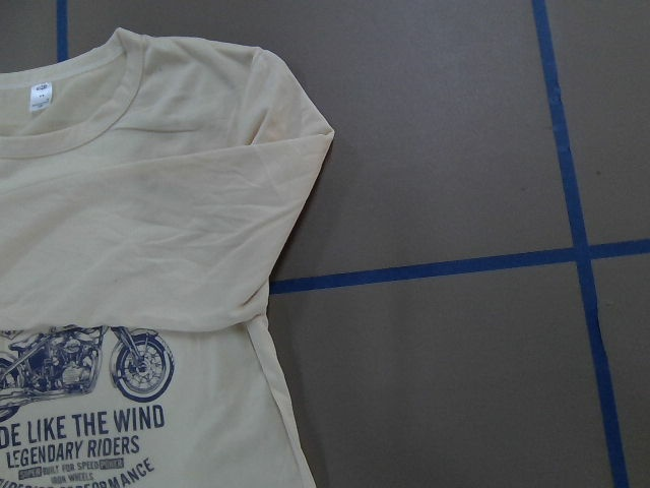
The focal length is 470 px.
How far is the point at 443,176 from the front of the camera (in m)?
0.356

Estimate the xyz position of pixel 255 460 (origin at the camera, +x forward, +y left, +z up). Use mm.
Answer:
(333, 50, -154)

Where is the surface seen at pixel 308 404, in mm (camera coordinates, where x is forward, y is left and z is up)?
(343, 13, -118)

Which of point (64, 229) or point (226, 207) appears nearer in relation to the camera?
point (226, 207)

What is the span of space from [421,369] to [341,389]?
60 mm

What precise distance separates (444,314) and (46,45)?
0.410 meters

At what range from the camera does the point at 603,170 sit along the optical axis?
1.125 feet

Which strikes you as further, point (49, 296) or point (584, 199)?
point (49, 296)

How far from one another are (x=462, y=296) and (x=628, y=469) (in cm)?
15.7

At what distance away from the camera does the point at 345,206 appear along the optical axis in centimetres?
36.2

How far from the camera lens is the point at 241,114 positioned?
1.217 ft

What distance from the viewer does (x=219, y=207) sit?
0.357 m

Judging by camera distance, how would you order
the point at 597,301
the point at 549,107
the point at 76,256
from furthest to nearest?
1. the point at 76,256
2. the point at 549,107
3. the point at 597,301

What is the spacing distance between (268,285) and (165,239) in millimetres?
93

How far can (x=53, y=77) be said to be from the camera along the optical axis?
40.5 cm

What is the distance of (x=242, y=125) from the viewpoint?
364 millimetres

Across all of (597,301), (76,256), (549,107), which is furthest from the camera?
(76,256)

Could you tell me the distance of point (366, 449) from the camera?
0.335 meters

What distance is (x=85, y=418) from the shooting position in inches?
14.06

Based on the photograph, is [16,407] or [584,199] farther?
[16,407]

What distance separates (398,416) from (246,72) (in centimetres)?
29.1

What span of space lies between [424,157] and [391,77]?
0.229ft

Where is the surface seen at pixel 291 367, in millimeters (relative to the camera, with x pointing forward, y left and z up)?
(349, 25, -93)
